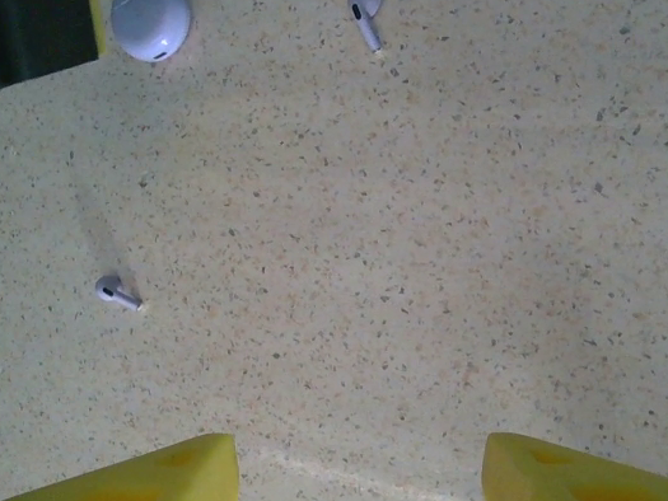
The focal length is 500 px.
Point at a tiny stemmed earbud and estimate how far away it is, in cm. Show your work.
Pixel: (108, 286)
Endpoints: (96, 283), (134, 296)
Apparent size = √((134 − 96)² + (296 − 283)²) = 40 px
True size ≈ 2.5 cm
Depth = focal length × true size ÷ apparent size = 500 × 2.5 ÷ 40 = 31.2 cm
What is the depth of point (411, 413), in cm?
25.1
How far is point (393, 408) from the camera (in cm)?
25.4
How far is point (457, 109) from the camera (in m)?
0.239
